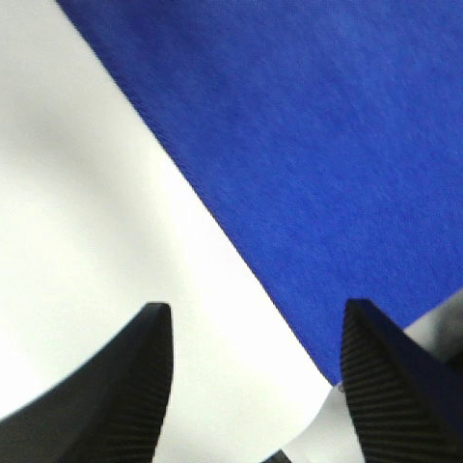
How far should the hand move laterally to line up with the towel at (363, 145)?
Right by 2.4 in.
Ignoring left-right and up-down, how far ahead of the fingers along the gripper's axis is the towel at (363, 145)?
6.0 in.
